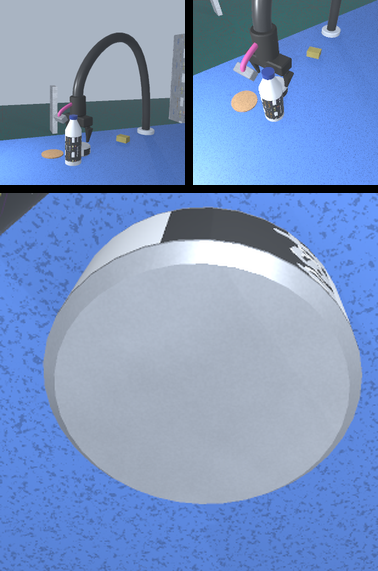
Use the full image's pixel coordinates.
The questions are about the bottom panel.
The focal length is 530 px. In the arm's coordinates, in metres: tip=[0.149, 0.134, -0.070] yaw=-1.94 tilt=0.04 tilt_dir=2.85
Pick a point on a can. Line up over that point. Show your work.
Can: at (203, 358)
Where the gripper would land: (219, 382)
Error right in the picture ≈ -0.004 m
Error up in the picture ≈ 0.007 m
Picture right, in the arm's axes = (cos(yaw), sin(yaw)) = (cos(-1.94), sin(-1.94)) = (-0.361, -0.933)
Picture up, in the arm's axes = (-sin(yaw), cos(yaw)) = (0.933, -0.361)
Move = error right · picture right + error up · picture up = -0.004 · (-0.361, -0.933) + 0.007 · (0.933, -0.361) = (0.008, 0.001) m
Target = tip + move = (0.149, 0.134) + (0.008, 0.001) = (0.157, 0.135) m
Distance to move = √(0.008² + 0.001²) = 0.008 m
Lined up already (within 0.02 m)? 0.008 < 0.02, so yes
